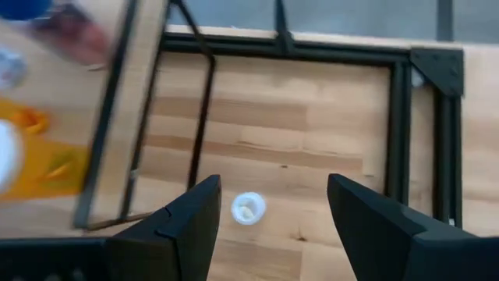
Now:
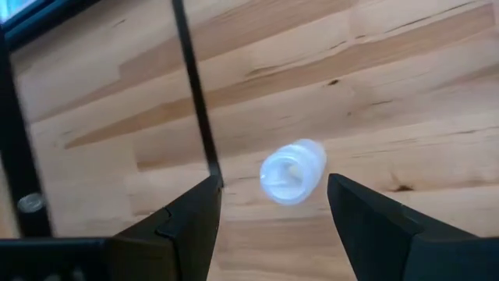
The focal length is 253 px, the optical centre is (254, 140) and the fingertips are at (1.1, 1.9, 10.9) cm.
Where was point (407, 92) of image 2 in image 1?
[319, 186]
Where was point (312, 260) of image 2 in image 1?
[237, 274]
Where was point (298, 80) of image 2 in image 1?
[265, 157]
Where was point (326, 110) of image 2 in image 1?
[275, 180]
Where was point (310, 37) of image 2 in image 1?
[280, 137]
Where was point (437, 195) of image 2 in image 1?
[317, 248]
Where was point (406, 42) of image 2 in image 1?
[326, 161]
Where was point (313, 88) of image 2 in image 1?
[272, 165]
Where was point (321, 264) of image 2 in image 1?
[241, 277]
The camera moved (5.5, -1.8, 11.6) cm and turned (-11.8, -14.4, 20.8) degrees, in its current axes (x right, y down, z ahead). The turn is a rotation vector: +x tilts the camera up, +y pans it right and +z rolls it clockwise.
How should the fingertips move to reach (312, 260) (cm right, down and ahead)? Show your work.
Match in image 1: (237, 274)
Lens distortion: small
Corrected for the turn = (237, 274) rotated by (11.8, 14.4, -20.8) degrees = (337, 204)
Parallax in y = 204 - 260 = -56 px
Pixels from centre = 204 - 140 = 64 px
Depth = (focal length × move down - pixels from centre × move ahead) / parallax = (253 × (-1.8) - 64 × 11.6) / (-56) = (-455.4 - 742.4) / (-56) = -1197.8 / (-56) = 21.4 cm
Right of the camera = (x - centre x) × depth / focal length = (312 - 254) × 21.4 / 253 = 4.9 cm
Down from the camera = (y - centre y) × depth / focal length = (260 - 140) × 21.4 / 253 = 10.2 cm
Offset = (right, down, depth) - fingertips = (4.9, 10.2, 21.4) - (1.1, 1.9, 10.9) = (3.8, 8.3, 10.5) cm
Between the fingers? no
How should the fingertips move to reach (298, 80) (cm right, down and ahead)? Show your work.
Match in image 1: (265, 157)
Lens distortion: small
Corrected for the turn = (265, 157) rotated by (11.8, 14.4, -20.8) degrees = (326, 88)
Parallax in x = 326 - 298 = 28 px
Pixels from centre = 326 - 254 = 72 px
Depth = (focal length × move right - pixels from centre × move ahead) / parallax = (253 × 5.5 - 72 × 11.6) / 28 = (1391.5 - 835.2) / 28 = 556.3 / 28 = 19.9 cm
Right of the camera = (x - centre x) × depth / focal length = (298 - 254) × 19.9 / 253 = 3.5 cm
Down from the camera = (y - centre y) × depth / focal length = (80 - 140) × 19.9 / 253 = -4.7 cm
Offset = (right, down, depth) - fingertips = (3.5, -4.7, 19.9) - (1.1, 1.9, 10.9) = (2.4, -6.6, 9.0) cm
Between the fingers? no
